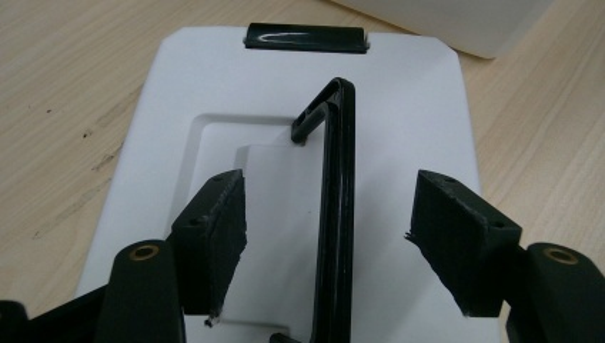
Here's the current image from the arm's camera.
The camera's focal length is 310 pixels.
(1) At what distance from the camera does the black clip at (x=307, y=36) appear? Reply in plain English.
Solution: The estimated depth of the black clip at (x=307, y=36) from the camera is 0.175 meters.
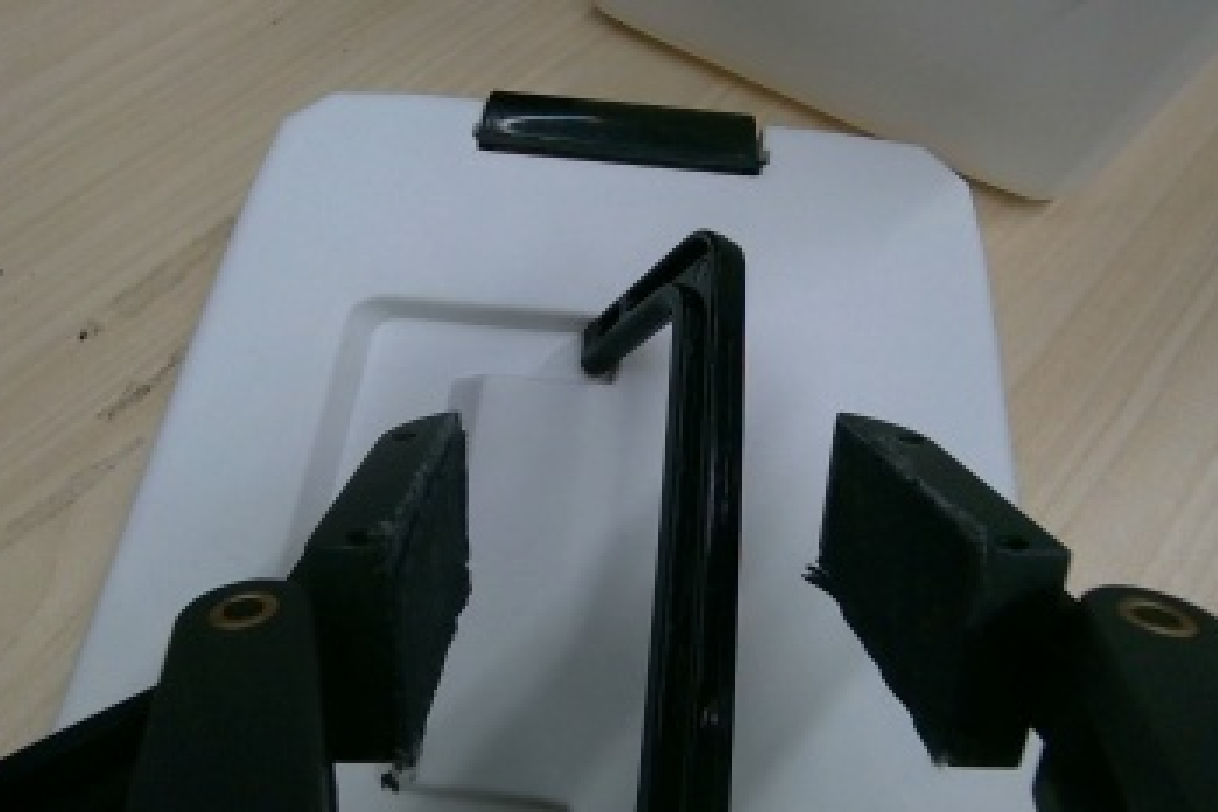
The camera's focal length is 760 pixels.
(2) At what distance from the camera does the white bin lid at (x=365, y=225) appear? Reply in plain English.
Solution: The estimated depth of the white bin lid at (x=365, y=225) from the camera is 0.177 meters.
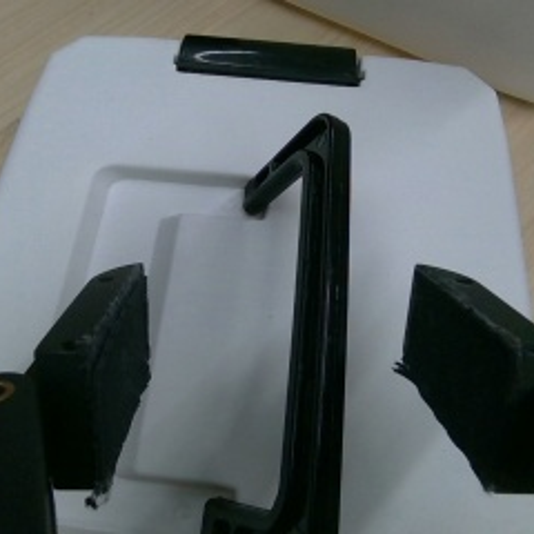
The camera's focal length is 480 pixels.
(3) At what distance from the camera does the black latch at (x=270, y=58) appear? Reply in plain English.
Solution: The estimated depth of the black latch at (x=270, y=58) from the camera is 0.181 meters.
